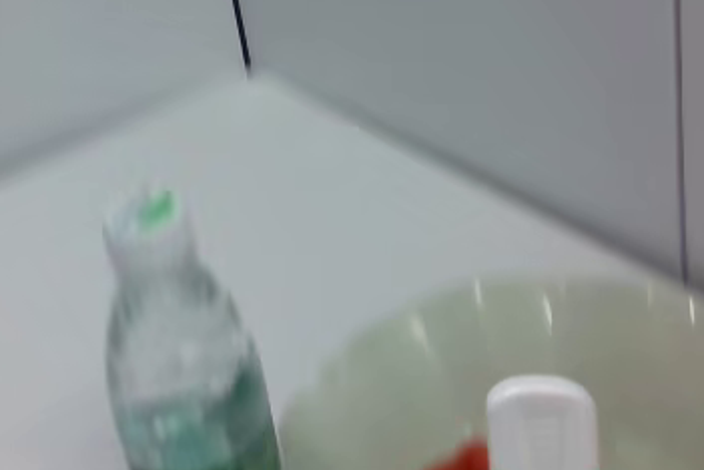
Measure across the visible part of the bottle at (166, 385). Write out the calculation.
Physical size ≈ 5.7 cm
Endpoints: (110, 398), (259, 366)
Apparent size = √((259 - 110)² + (398 - 366)²) = 152 px
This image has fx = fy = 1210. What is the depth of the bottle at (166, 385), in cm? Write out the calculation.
Depth = focal length × physical size / apparent size = 1210 × 5.7 / 152 = 45.4 cm
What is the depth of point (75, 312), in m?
0.701
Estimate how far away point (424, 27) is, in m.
0.734
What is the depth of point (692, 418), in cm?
51.0
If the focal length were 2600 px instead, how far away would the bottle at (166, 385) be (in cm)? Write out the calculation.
Depth = focal length × physical size / apparent size = 2600 × 5.7 / 152 = 97.5 cm
